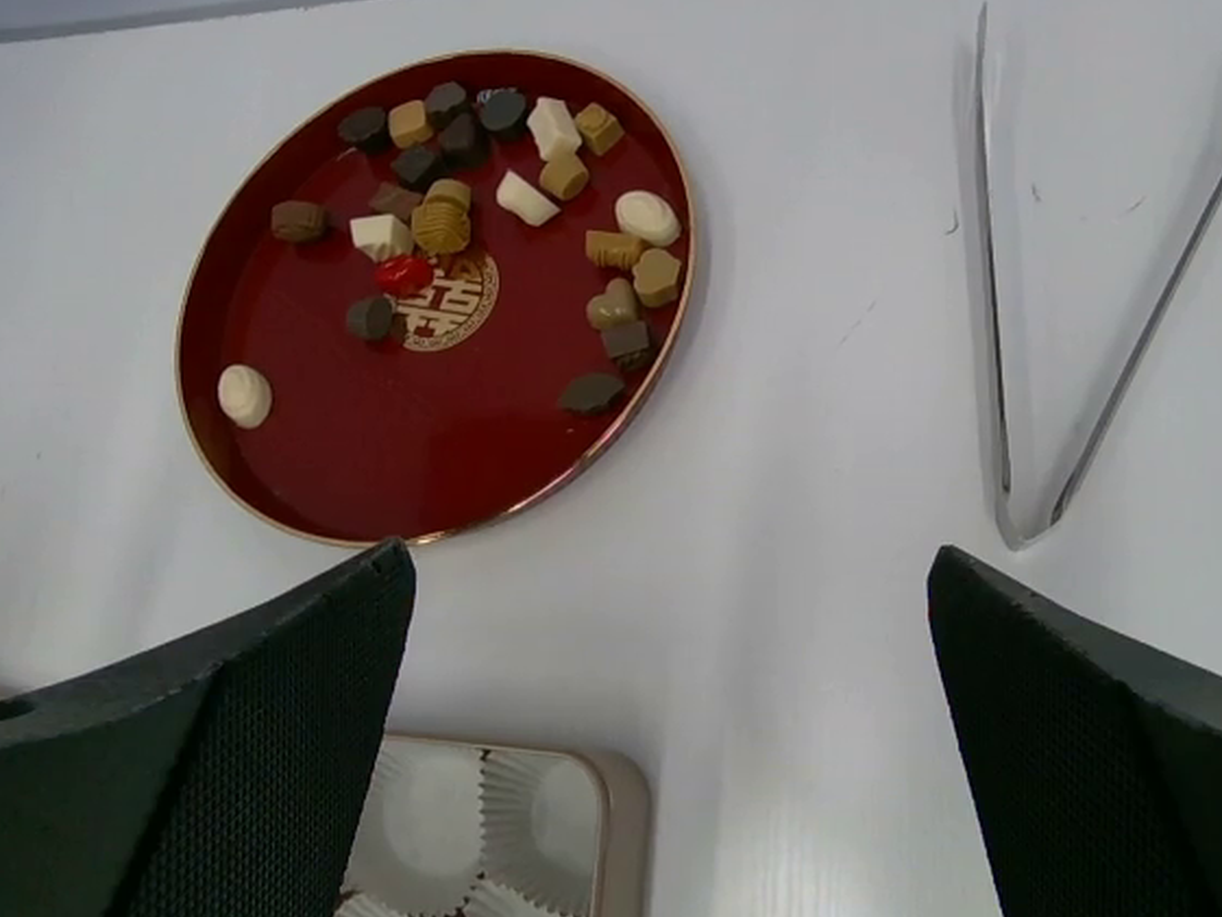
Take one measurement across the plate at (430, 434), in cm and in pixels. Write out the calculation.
True size ~ 29.7 cm
Edge pixels: (237, 501), (638, 101)
Size in the image = sqrt((638 - 237)**2 + (501 - 101)**2) = 566 px
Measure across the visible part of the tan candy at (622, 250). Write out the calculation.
True size ~ 2.9 cm
Edge pixels: (587, 247), (642, 252)
Size in the image = sqrt((642 - 587)**2 + (252 - 247)**2) = 55 px
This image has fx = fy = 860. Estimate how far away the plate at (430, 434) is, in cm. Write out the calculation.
Depth = focal length * true size / size in the image = 860 * 29.7 / 566 = 45.1 cm
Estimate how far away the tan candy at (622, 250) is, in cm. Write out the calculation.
Depth = focal length * true size / size in the image = 860 * 2.9 / 55 = 45.3 cm
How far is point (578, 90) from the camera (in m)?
0.48
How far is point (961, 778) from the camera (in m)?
0.33
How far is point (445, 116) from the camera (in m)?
0.50
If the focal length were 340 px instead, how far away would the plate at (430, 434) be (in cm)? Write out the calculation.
Depth = focal length * true size / size in the image = 340 * 29.7 / 566 = 17.8 cm
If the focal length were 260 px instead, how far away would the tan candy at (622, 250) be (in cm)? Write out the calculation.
Depth = focal length * true size / size in the image = 260 * 2.9 / 55 = 13.7 cm
